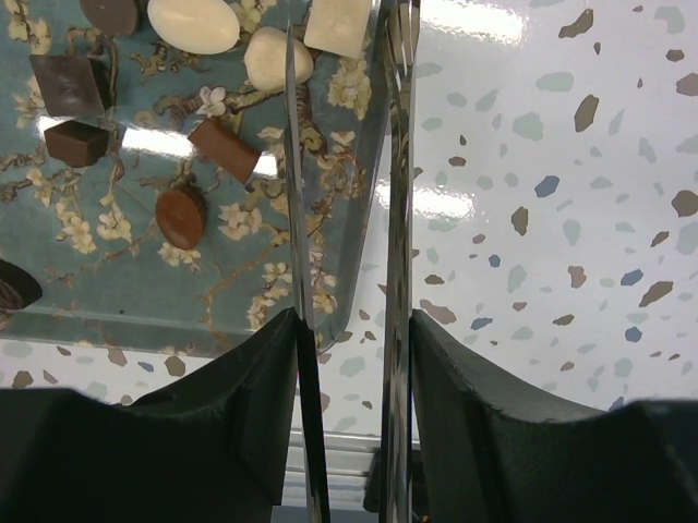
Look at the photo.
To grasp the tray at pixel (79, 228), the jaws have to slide left.
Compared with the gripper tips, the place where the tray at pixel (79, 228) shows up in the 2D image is higher.
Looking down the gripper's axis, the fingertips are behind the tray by 0.098 metres.
